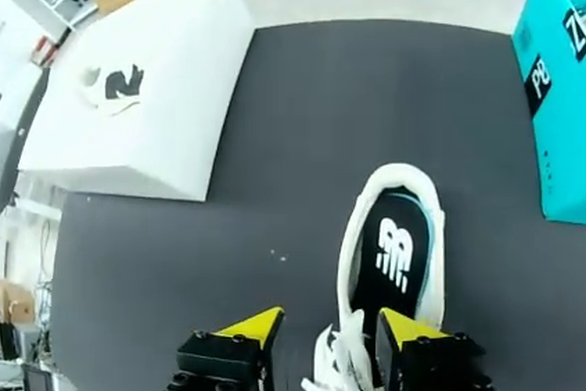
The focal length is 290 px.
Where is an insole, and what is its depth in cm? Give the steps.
Position in the image: (391, 271)
Endpoints: (353, 267), (425, 284)
Apparent size = sqrt((425 - 353)**2 + (284 - 267)**2) = 74 px
Physical size ~ 5.9 cm
Depth = focal length * physical size / apparent size = 290 * 5.9 / 74 = 23.1 cm
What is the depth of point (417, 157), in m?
0.314
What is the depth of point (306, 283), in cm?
30.0
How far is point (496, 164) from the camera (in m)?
0.297
